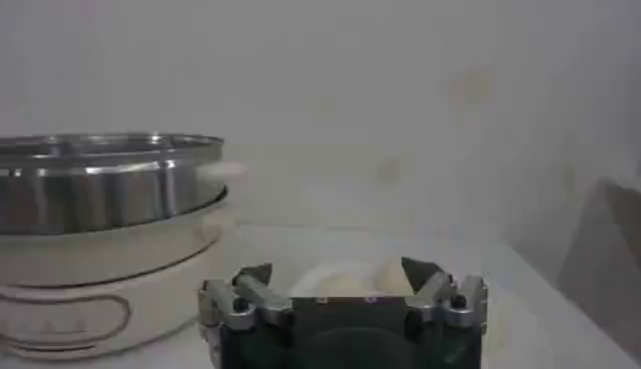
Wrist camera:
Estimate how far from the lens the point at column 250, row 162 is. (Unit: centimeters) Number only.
73.5
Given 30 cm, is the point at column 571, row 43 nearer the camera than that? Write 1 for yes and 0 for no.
0
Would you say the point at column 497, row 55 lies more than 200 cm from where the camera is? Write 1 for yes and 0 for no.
0
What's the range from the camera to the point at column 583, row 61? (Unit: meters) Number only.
0.620
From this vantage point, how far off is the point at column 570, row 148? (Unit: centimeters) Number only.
65.3
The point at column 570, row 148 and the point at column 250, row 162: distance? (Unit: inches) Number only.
26.3
